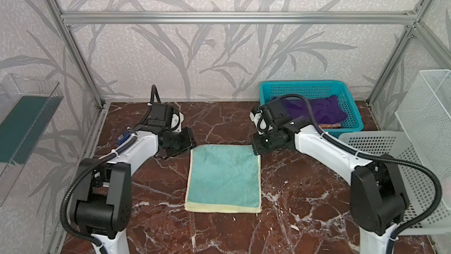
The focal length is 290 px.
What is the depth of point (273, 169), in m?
1.038
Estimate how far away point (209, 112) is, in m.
1.216
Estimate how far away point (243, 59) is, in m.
1.135
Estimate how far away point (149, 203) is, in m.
0.945
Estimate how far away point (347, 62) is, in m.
1.154
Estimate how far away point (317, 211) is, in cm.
93.5
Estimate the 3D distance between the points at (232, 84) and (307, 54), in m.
0.328
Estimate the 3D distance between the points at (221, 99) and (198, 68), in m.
0.186
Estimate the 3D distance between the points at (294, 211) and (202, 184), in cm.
31.8
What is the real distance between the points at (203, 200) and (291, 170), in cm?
33.4
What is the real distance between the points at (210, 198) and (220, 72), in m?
0.519
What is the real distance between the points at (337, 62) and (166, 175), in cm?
80.5
